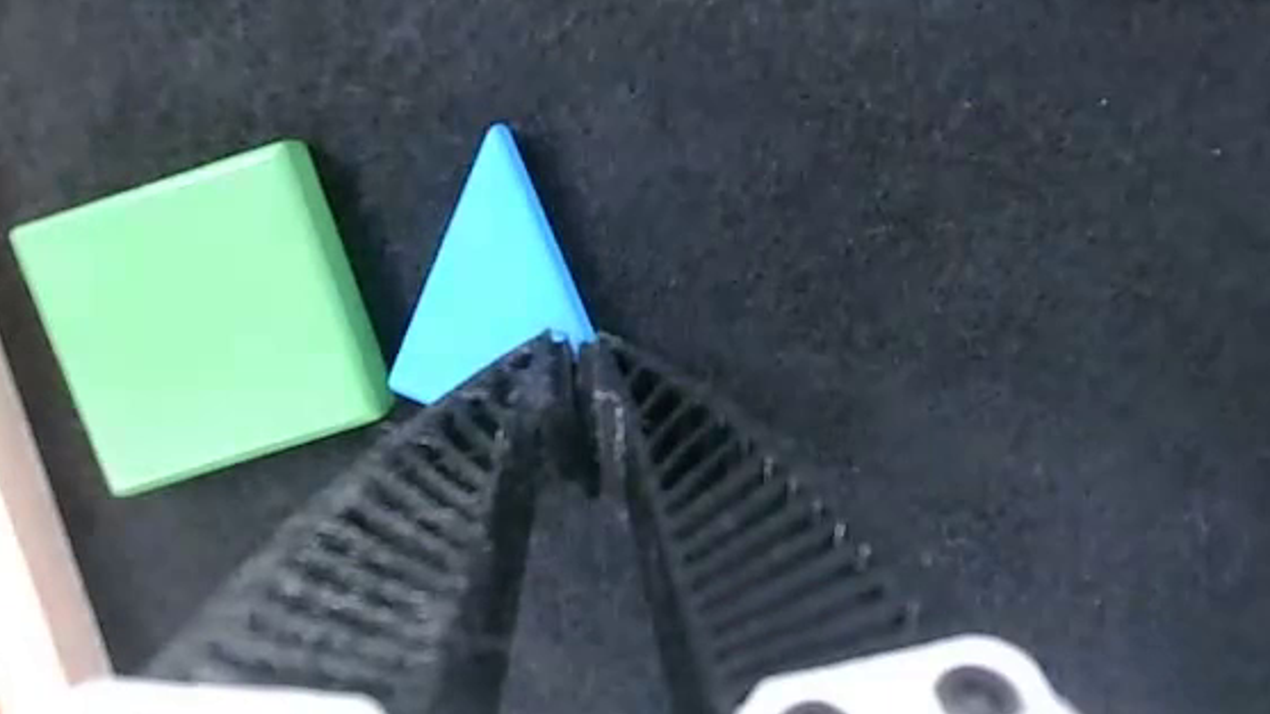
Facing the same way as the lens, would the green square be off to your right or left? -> Left.
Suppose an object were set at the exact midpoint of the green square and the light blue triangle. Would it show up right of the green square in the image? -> Yes.
